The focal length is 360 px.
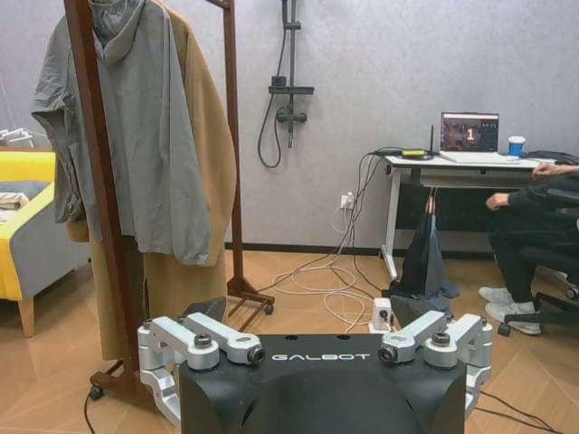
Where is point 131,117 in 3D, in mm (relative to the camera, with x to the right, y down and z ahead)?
(-409, -264, 907)

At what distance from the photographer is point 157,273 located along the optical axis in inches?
43.27

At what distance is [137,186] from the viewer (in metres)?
0.939

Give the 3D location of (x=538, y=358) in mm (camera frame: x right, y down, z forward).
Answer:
(1049, 584, 1500)

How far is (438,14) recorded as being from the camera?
6.770ft

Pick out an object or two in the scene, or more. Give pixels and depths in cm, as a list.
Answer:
- garment (425, 257): 175.1 cm

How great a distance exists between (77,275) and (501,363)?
7.499 feet

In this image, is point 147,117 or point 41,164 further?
point 41,164

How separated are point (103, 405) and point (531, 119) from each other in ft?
8.781

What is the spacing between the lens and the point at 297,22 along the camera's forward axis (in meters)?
2.072

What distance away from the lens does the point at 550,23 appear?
6.700 ft

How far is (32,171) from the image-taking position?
1949 mm

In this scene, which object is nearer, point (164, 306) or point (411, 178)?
point (164, 306)

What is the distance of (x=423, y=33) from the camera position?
2.097m

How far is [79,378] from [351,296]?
1.319 metres

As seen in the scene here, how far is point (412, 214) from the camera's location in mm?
2220

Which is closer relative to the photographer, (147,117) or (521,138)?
(147,117)

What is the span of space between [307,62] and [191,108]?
148.3 cm
